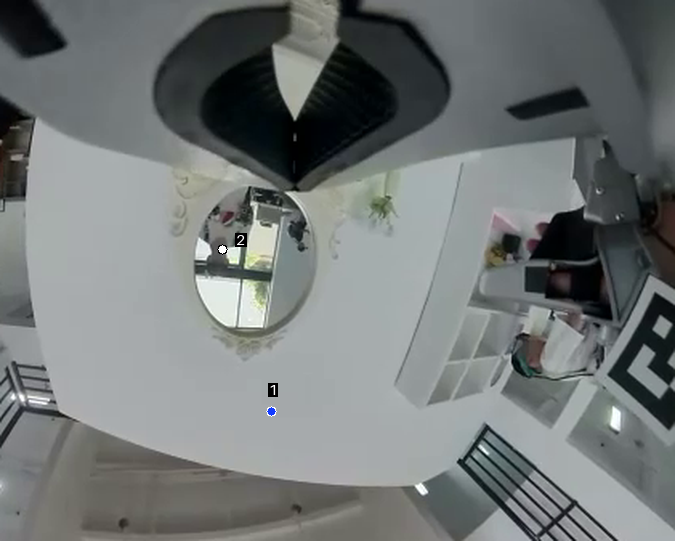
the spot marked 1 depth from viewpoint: 1041 mm
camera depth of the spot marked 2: 794 mm
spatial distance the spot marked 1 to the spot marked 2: 827 mm
